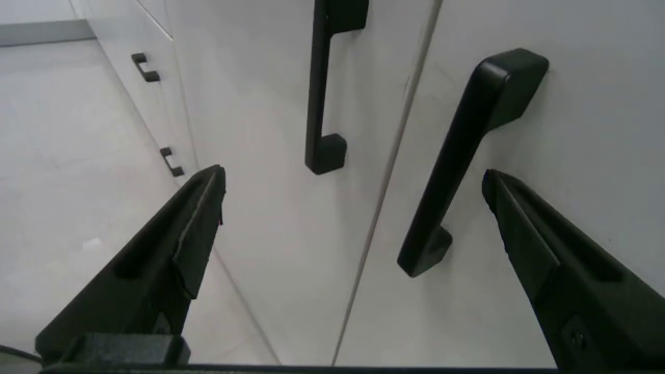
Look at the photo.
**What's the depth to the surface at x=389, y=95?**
around 6.2 in

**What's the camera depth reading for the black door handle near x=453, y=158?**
around 4.3 in

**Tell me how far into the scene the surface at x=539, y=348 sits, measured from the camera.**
around 5.3 in

